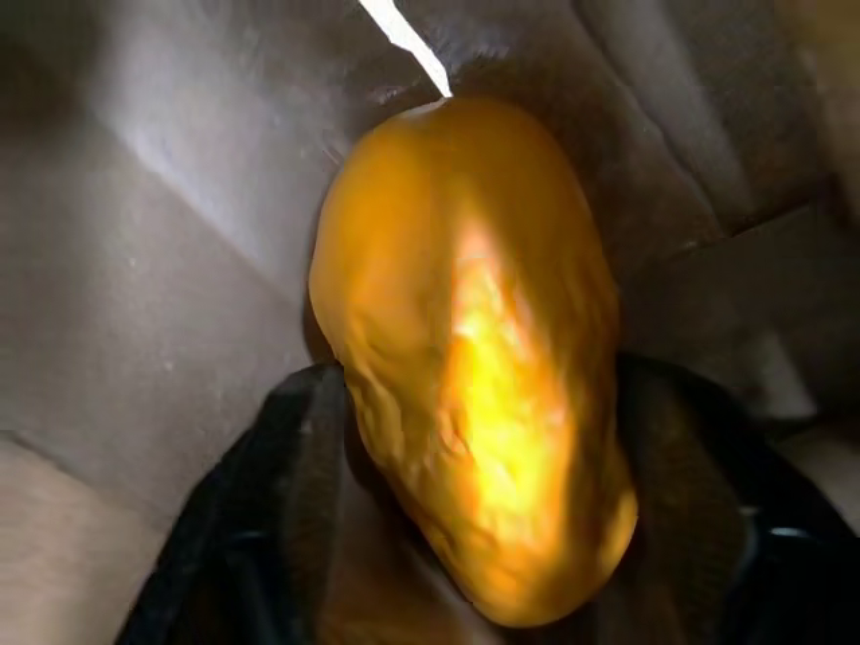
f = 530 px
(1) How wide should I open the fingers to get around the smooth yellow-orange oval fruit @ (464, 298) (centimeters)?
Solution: about 4.4 cm
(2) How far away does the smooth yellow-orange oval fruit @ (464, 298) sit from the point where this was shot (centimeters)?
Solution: about 7.2 cm
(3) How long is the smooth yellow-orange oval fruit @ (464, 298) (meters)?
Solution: about 0.082 m
